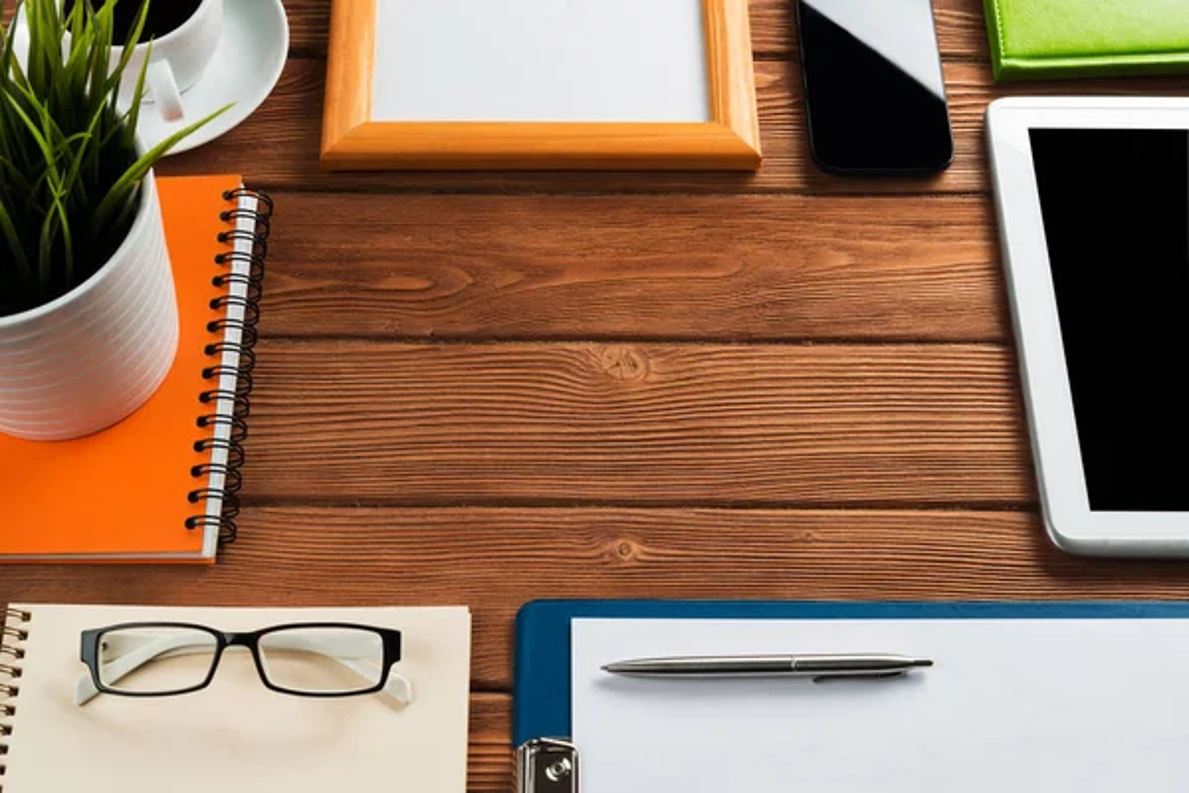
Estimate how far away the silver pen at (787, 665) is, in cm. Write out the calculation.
Edges: (602, 667), (930, 667)
Real size across the line of sight ≈ 19.0 cm
Apparent size = 930 − 602 = 328 px
Focal length ≈ 1150 px
Distance from the camera = focal length × real size / apparent size = 1150 × 19.0 / 328 = 66.6 cm
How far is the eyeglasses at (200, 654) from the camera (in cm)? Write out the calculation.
Edges: (81, 660), (401, 658)
Real size across the line of sight ≈ 18.4 cm
Apparent size = √((401 − 81)² + (660 − 658)²) = 320 px
Distance from the camera = focal length × real size / apparent size = 1150 × 18.4 / 320 = 66.1 cm
